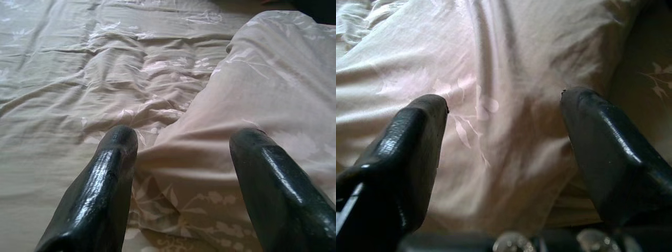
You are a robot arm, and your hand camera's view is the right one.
estimated 3D distance, pixel (489, 22) to pixel (468, 81) - 93 millimetres
lens-to-cloth near (493, 94) distance - 200 millimetres
closer to camera (pixel (468, 81) vs pixel (489, 22)) - pixel (468, 81)
farther from camera (pixel (537, 101) vs pixel (600, 17)) - pixel (600, 17)
